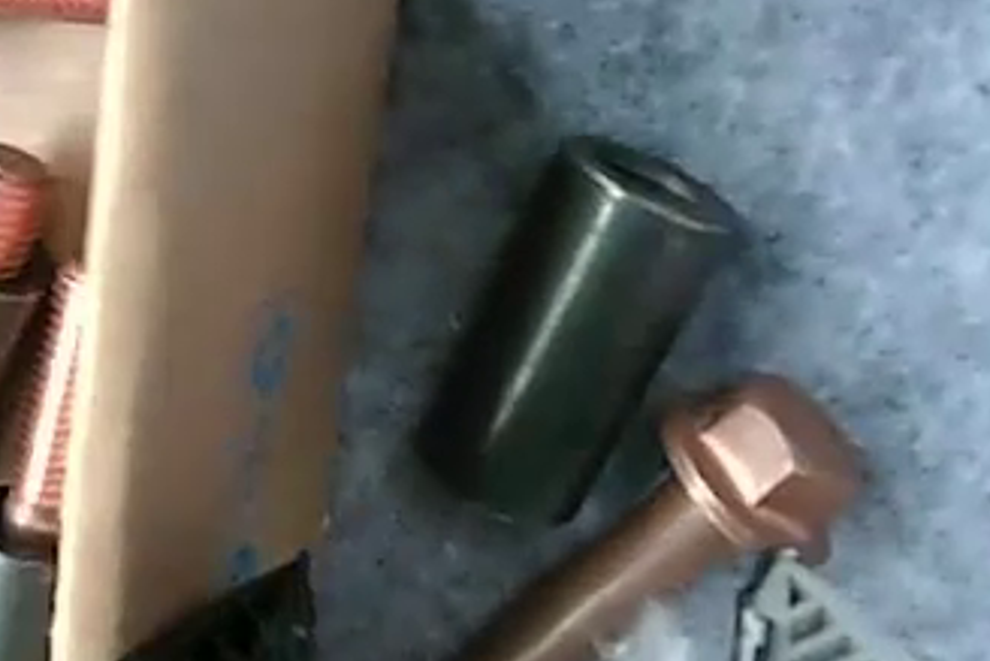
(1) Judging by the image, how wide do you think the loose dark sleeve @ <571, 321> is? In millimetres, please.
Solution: 18 mm
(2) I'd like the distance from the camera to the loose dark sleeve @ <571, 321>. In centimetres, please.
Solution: 12.2 cm
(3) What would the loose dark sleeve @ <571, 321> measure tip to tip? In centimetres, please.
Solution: 3.7 cm
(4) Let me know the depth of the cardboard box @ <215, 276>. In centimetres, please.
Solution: 10.2 cm
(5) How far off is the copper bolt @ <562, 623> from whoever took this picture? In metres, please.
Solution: 0.138 m
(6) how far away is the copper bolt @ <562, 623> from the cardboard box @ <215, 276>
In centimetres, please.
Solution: 5.7 cm
